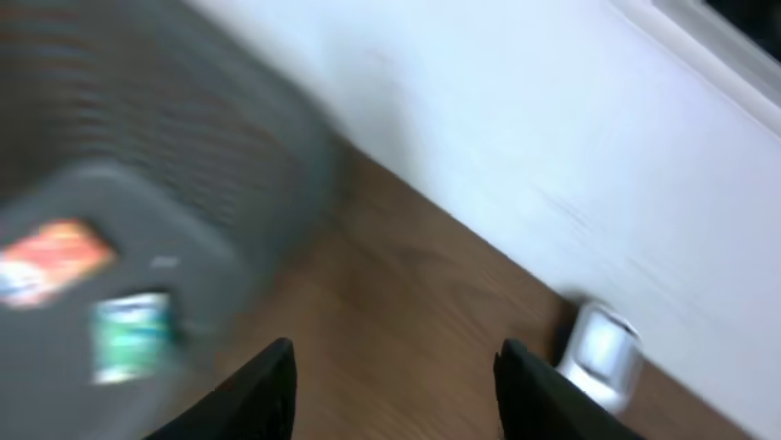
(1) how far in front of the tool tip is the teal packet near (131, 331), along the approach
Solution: approximately 8.1 inches
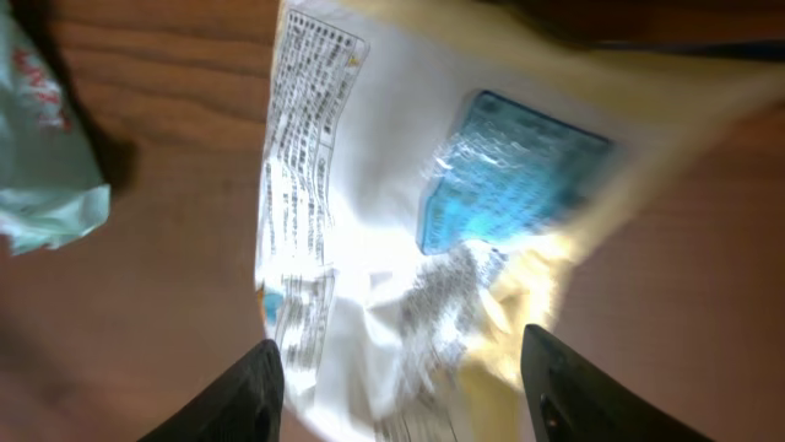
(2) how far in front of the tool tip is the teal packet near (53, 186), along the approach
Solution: approximately 3.3 inches
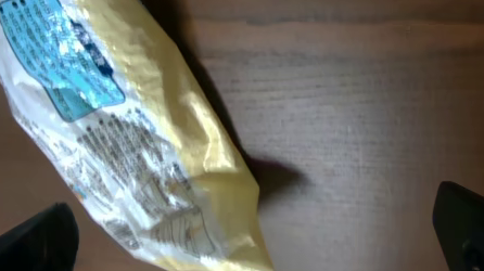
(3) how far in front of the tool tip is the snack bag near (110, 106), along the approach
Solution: approximately 3.0 inches
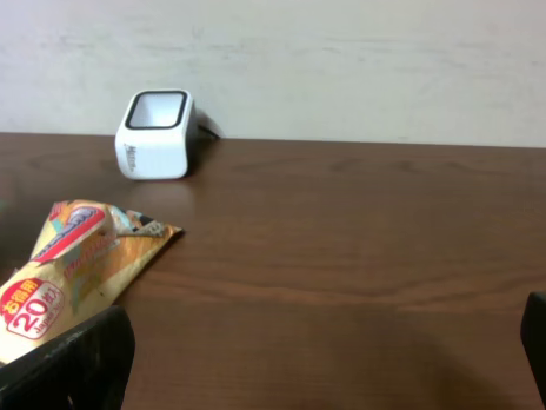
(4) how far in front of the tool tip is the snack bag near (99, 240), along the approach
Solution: approximately 7.6 inches
